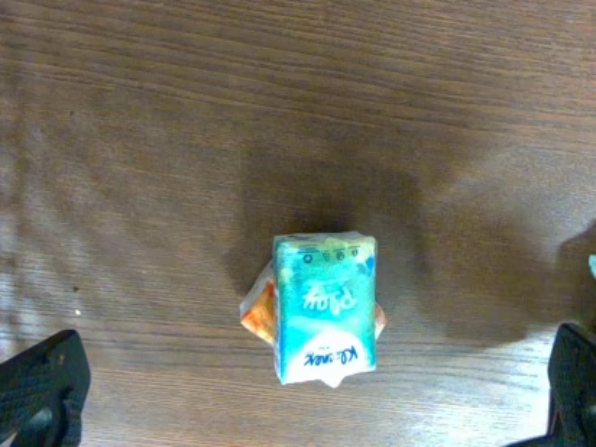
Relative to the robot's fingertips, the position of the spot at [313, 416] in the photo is lower.
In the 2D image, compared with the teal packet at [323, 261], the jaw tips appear lower.
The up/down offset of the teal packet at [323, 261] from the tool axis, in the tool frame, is 7 cm down.
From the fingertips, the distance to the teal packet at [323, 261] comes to 14 cm.
